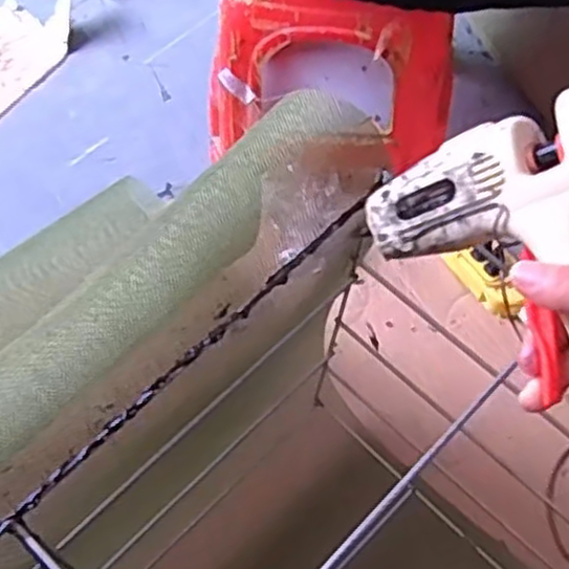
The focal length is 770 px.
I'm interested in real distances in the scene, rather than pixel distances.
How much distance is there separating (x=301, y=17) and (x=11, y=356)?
1.913 ft

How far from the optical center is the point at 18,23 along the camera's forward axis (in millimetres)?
1223

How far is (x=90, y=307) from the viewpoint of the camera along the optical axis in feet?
1.399

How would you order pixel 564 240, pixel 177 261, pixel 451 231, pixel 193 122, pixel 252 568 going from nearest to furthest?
pixel 564 240
pixel 451 231
pixel 177 261
pixel 252 568
pixel 193 122

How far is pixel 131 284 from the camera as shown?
0.431 m

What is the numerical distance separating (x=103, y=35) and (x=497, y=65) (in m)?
0.596

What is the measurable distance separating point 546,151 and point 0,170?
894 mm

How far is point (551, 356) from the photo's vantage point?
35.8 cm

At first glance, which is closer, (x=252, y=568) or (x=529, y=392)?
(x=529, y=392)

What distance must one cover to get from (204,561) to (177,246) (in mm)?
428

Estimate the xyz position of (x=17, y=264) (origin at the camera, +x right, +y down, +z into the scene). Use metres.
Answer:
(-0.284, -0.021, 0.825)

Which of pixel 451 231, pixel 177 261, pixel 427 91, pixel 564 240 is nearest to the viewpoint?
pixel 564 240

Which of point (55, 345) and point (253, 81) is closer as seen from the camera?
point (55, 345)

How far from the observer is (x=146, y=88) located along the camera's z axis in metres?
1.152

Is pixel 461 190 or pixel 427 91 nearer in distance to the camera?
pixel 461 190

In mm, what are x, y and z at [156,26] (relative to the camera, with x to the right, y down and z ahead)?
(-208, -419, 1276)

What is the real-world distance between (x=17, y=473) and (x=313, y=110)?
0.288 m

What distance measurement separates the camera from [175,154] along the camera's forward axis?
109.6 centimetres

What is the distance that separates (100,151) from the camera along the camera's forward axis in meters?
1.098

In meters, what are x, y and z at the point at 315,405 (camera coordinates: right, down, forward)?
(0.033, 0.126, 0.802)

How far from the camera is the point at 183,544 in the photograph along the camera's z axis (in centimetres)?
74.6

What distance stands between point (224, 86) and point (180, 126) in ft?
0.602

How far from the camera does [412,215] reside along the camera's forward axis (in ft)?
1.294
